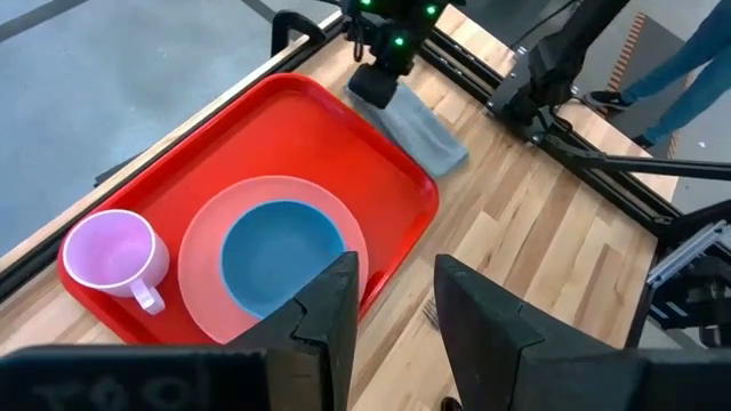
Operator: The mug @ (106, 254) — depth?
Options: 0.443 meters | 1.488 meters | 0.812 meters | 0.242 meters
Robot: 0.443 meters
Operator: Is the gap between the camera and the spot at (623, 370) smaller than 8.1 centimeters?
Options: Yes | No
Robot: Yes
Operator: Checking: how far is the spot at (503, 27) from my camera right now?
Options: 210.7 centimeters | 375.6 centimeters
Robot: 210.7 centimeters
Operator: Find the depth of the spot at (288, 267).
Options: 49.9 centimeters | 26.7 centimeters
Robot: 49.9 centimeters
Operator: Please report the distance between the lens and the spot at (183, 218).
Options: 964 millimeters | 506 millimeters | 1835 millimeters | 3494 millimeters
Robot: 506 millimeters
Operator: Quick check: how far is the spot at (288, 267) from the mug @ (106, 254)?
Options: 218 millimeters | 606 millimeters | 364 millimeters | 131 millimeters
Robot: 218 millimeters
